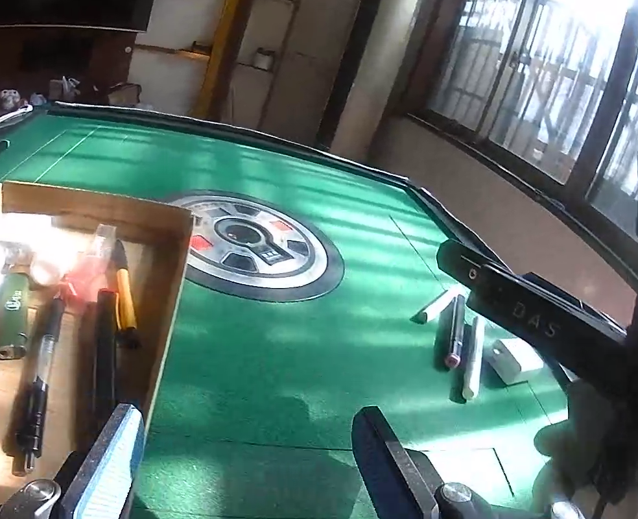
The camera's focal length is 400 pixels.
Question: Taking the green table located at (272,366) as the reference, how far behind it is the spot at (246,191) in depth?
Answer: 27.4 cm.

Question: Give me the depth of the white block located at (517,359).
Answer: 36.6 cm.

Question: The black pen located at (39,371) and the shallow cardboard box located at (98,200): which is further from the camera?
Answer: The shallow cardboard box.

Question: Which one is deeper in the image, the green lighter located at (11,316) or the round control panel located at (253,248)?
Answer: The round control panel.

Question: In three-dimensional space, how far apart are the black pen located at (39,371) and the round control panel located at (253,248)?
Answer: 26.5 cm.

